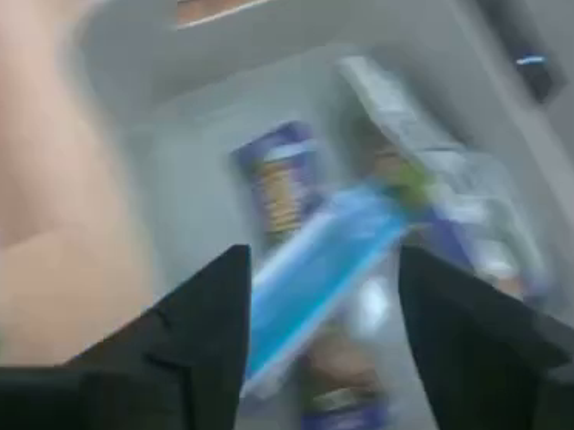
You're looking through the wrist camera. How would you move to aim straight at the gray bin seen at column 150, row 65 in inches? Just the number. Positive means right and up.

[-2.6, 1.0]

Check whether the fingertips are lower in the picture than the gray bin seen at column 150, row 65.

yes

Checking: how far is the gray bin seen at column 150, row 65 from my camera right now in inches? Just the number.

8.7

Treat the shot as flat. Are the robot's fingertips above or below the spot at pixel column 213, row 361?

above

